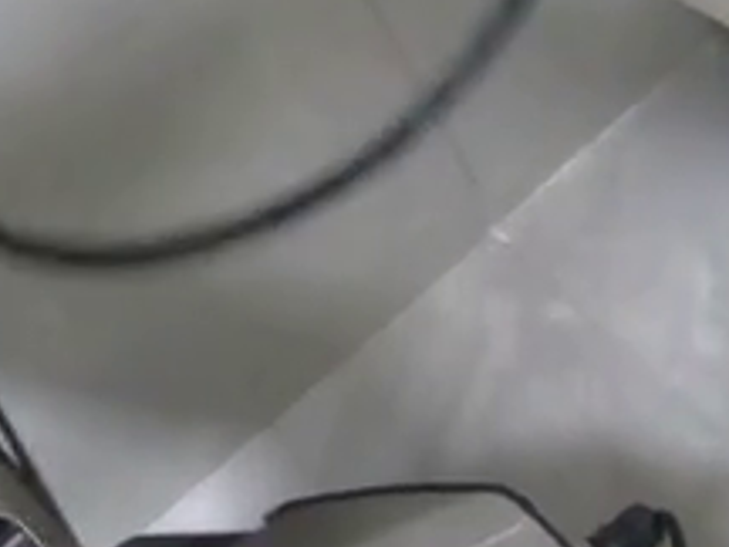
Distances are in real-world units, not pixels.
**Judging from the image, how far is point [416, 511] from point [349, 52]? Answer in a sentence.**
The estimated distance from point [349, 52] to point [416, 511] is 35.6 cm.

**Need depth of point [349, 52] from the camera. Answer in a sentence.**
The camera is separated from point [349, 52] by 82.2 cm.

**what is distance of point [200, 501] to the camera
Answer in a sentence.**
In camera coordinates, point [200, 501] has a depth of 100.7 cm.

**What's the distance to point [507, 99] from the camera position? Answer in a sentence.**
The distance from the camera to point [507, 99] is 91.4 cm.

